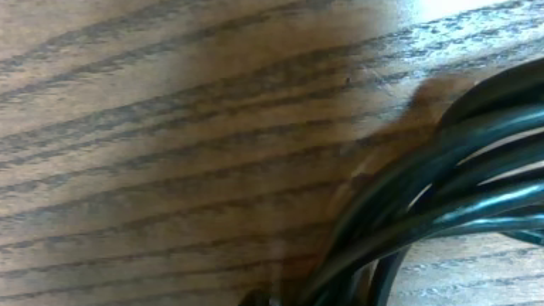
Are the camera and the spot at (495, 0) less than 0.1m apart? (Y/N)
Answer:
Y
What depth does the camera see the spot at (458, 46) at?
Answer:
0.081m
Estimate the true distance between the spot at (458, 46) and the spot at (391, 241).
Answer:
0.038m
Estimate the distance from the camera to the spot at (391, 241).
Answer:
0.084m
For this image, determine the depth of the spot at (7, 276).
Answer:
0.102m
Estimate the distance that separates the spot at (7, 276) and the spot at (186, 284).
Answer:
0.039m
Less than 0.16m from the camera: is that where the spot at (126, 272) is? (Y/N)
Answer:
Y
how far is it the spot at (495, 0) to the spot at (126, 272)
Answer:
0.090m
